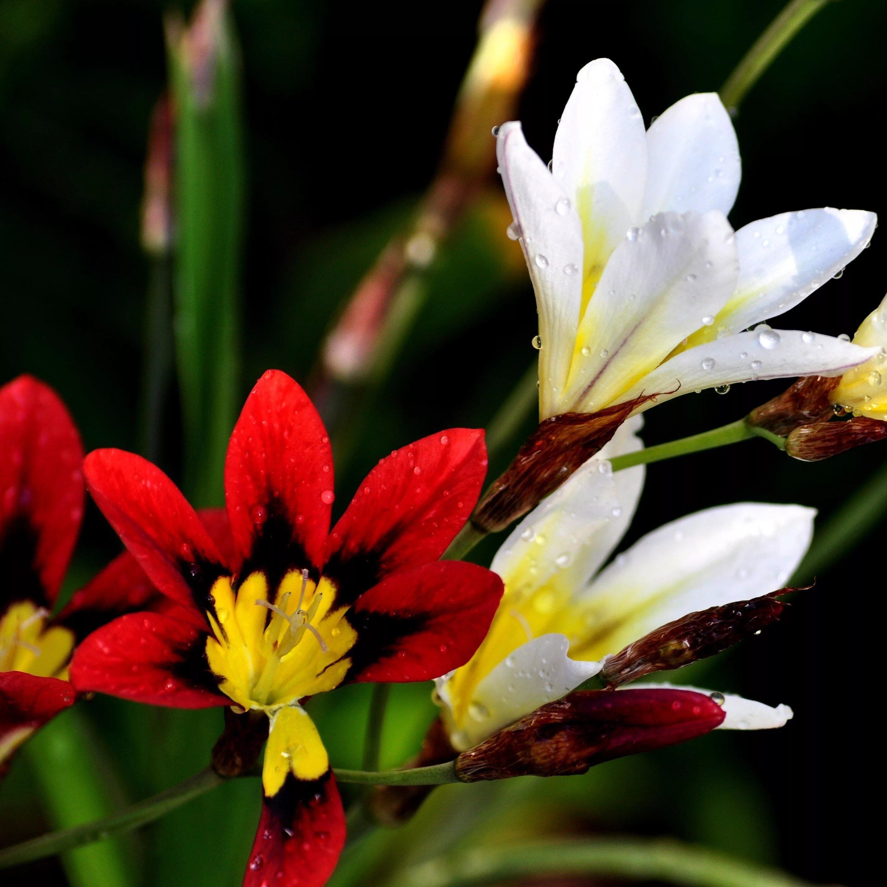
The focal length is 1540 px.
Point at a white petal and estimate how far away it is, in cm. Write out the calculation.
Pixel: (546, 253)
Opposite edges: (520, 125), (552, 412)
Size in the image = √((552 − 520)² + (412 − 125)²) = 289 px
Real size ≈ 2.8 cm
Depth = focal length × real size / size in the image = 1540 × 2.8 / 289 = 14.9 cm
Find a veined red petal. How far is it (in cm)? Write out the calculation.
Pixel: (279, 480)
Opposite edges: (276, 370), (277, 581)
Size in the image = √((277 − 276)² + (581 − 370)²) = 211 px
Real size ≈ 2.1 cm
Depth = focal length × real size / size in the image = 1540 × 2.1 / 211 = 15.3 cm
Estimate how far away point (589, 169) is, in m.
0.157
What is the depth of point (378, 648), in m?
0.153
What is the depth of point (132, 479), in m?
0.144
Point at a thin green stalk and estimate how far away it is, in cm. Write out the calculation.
Pixel: (695, 444)
Opposite edges: (610, 462), (779, 437)
Size in the image = √((779 − 610)² + (462 − 437)²) = 171 px
Real size ≈ 1.7 cm
Depth = focal length × real size / size in the image = 1540 × 1.7 / 171 = 15.3 cm
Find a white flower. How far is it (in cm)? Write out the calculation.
Pixel: (662, 253)
Opposite edges: (500, 128), (841, 373)
Size in the image = √((841 − 500)² + (373 − 128)²) = 420 px
Real size ≈ 4.3 cm
Depth = focal length × real size / size in the image = 1540 × 4.3 / 420 = 15.8 cm
